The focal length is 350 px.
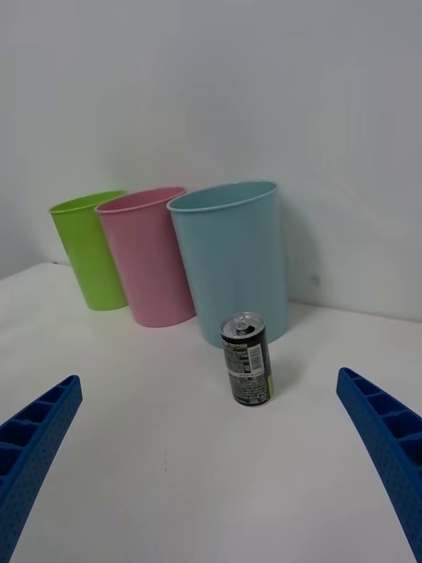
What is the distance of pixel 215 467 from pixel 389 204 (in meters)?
0.39

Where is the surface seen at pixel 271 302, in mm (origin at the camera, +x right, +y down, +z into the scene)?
(92, 26, 501)

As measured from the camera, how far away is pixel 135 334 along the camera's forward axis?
2.040ft

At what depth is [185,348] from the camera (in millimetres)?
555

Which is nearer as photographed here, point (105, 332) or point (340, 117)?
point (340, 117)

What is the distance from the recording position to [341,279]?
54.9cm

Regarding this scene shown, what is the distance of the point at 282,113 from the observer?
494 millimetres

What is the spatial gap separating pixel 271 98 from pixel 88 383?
1.635ft

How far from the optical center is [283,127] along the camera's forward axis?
1.643 feet

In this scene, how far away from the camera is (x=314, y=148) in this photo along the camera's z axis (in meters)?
0.49

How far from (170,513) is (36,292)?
75.6cm

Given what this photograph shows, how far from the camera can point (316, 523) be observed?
286mm

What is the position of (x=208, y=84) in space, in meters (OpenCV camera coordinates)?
(0.002, -0.314, 0.540)

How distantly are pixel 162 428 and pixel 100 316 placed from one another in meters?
0.36

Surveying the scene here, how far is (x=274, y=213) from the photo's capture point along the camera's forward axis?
464 millimetres

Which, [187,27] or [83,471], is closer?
[83,471]

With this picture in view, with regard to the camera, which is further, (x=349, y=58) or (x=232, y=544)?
(x=349, y=58)

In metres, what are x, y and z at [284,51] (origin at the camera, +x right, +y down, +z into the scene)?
(0.103, -0.312, 0.458)

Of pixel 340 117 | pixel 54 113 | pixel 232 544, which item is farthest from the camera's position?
pixel 54 113

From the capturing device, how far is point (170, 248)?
0.57 metres

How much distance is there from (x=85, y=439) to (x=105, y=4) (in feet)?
2.27

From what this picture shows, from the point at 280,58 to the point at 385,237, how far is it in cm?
28.5

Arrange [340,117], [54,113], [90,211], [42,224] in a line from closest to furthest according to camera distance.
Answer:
[340,117]
[90,211]
[54,113]
[42,224]
